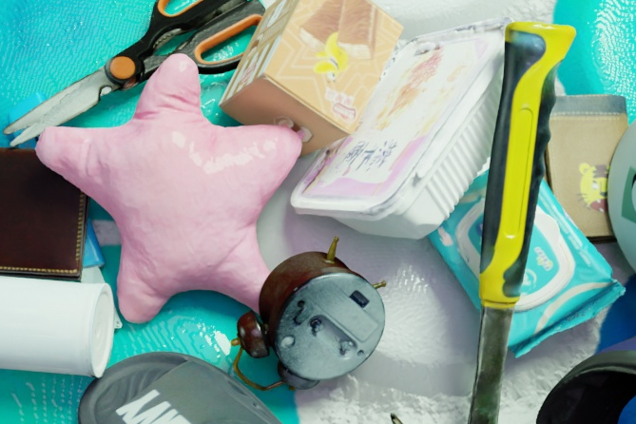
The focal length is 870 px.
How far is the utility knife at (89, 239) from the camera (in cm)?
65.7
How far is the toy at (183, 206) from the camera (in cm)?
62.3
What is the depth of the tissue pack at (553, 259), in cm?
63.9
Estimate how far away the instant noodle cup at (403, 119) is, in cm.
63.1
